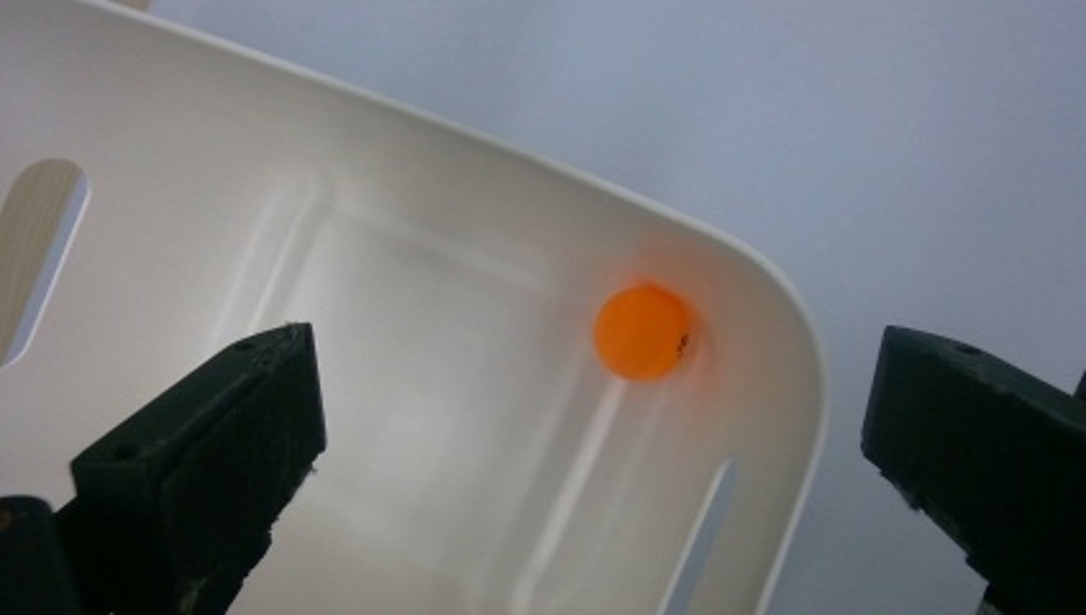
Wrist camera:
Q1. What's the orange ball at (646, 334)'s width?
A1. 4.2 centimetres.

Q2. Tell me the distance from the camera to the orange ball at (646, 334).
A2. 25.9 centimetres.

